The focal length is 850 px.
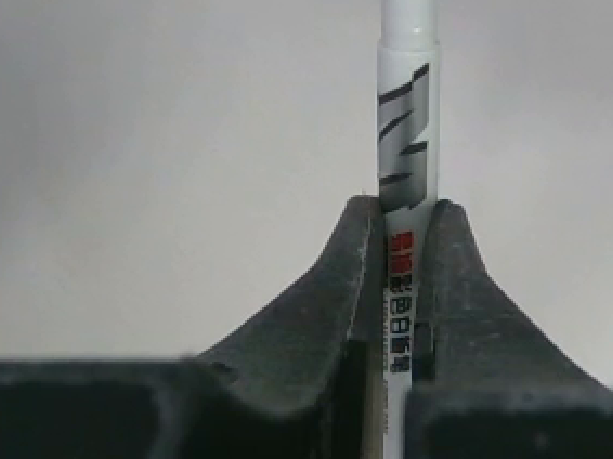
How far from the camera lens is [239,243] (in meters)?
0.360

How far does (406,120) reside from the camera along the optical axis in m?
0.130

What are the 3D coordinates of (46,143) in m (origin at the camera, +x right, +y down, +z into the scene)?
(-0.098, -0.034, 0.343)

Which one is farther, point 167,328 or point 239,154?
point 239,154

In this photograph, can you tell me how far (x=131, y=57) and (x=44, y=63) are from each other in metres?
0.033

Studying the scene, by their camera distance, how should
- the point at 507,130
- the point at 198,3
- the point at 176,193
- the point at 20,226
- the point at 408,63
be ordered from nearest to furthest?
the point at 408,63
the point at 20,226
the point at 176,193
the point at 198,3
the point at 507,130

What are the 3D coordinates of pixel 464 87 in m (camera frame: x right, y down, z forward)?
(0.079, -0.071, 0.419)

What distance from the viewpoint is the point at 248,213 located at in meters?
0.364

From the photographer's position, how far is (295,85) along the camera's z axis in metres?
0.386

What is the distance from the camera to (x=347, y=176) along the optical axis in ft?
1.262

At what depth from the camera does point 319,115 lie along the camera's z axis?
0.387m

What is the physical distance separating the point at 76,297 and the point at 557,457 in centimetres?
31.5

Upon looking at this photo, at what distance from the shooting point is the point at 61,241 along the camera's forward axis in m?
0.336

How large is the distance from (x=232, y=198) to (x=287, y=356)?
0.280m

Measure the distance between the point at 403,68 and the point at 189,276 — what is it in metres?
0.234

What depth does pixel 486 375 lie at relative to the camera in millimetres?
78

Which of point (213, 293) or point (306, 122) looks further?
point (306, 122)

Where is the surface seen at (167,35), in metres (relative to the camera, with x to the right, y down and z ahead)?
(-0.059, -0.083, 0.370)

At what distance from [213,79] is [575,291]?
0.202 m

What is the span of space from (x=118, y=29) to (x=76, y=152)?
5.7 centimetres

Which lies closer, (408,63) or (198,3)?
(408,63)

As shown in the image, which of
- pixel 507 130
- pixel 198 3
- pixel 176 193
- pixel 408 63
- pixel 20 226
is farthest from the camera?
pixel 507 130

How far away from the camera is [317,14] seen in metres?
0.399
